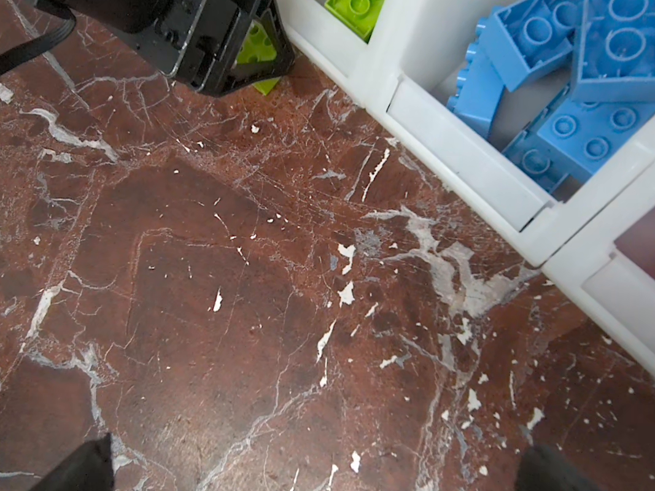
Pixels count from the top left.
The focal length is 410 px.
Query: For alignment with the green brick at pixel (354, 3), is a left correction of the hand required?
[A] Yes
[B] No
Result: B
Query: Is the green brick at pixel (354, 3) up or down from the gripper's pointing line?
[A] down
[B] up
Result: B
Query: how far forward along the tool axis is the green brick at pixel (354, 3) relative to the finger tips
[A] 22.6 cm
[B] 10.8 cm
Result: A
